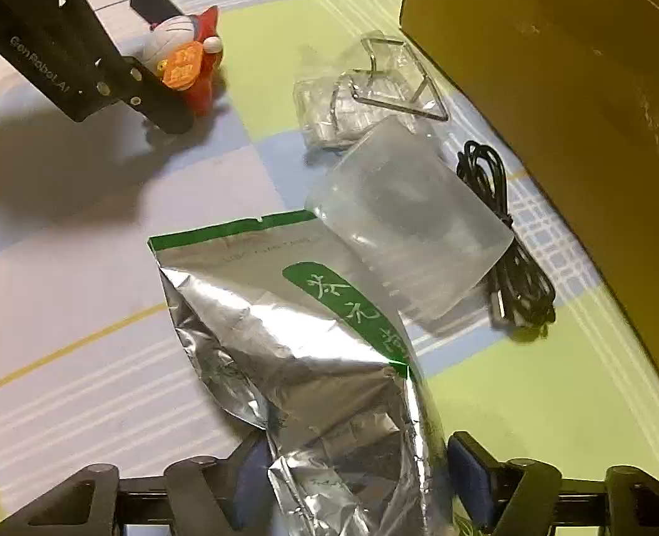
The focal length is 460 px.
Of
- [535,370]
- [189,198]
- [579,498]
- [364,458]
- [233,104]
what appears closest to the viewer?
[579,498]

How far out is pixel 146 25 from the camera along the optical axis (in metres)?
0.293

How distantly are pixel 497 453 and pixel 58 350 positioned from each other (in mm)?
188

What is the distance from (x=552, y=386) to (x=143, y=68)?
226 millimetres

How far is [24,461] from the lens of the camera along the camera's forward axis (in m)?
0.151

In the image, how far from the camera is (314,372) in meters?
0.121

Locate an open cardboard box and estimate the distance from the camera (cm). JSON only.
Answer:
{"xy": [645, 146], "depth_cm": 15.9}

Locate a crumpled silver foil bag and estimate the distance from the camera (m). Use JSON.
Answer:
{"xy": [301, 334], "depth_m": 0.124}

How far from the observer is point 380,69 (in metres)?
0.243

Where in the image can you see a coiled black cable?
(514,247)

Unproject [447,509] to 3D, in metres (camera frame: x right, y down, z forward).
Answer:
(0.032, 0.065, 0.112)

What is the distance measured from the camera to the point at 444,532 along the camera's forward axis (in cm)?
10.9

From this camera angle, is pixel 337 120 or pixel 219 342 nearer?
pixel 219 342

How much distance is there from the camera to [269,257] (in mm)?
143

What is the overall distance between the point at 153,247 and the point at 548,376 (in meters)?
0.166

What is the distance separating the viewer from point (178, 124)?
0.213 meters

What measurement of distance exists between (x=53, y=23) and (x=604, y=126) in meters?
0.228

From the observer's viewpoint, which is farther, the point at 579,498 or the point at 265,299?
the point at 265,299

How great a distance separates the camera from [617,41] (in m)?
0.150

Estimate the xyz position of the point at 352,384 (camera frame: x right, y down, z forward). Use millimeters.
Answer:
(6, 30, 121)
